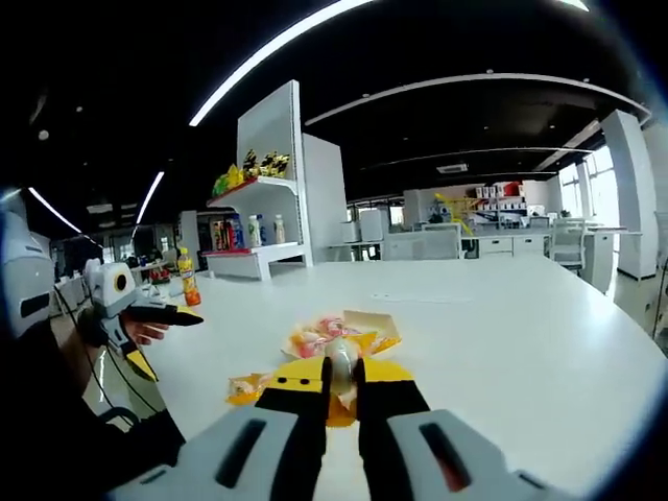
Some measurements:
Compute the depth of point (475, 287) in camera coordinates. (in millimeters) around 582 mm
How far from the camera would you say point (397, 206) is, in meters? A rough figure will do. around 7.12 m
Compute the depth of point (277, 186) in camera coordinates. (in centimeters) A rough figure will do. around 117 cm
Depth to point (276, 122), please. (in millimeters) around 1312 mm
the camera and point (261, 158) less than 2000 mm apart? yes
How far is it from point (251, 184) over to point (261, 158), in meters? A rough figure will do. around 0.48 m
